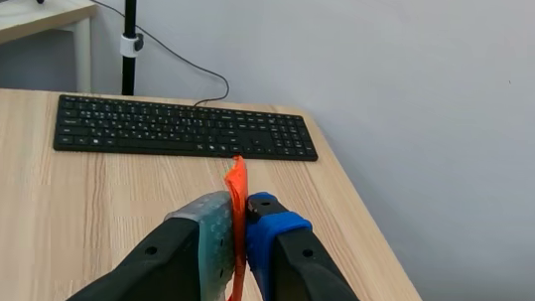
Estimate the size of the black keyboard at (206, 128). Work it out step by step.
True size ≈ 40.5 cm
Edge pixels: (56, 122), (308, 133)
Apparent size = √((308 - 56)² + (133 - 122)²) = 252 px
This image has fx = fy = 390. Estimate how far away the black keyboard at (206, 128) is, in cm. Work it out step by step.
Distance from the camera = focal length · true size / apparent size = 390 · 40.5 / 252 = 62.7 cm
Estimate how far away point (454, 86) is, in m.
0.66
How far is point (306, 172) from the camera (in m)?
0.66
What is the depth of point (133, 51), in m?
0.65
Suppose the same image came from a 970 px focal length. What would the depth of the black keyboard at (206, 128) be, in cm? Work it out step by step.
Distance from the camera = focal length · true size / apparent size = 970 · 40.5 / 252 = 155.9 cm
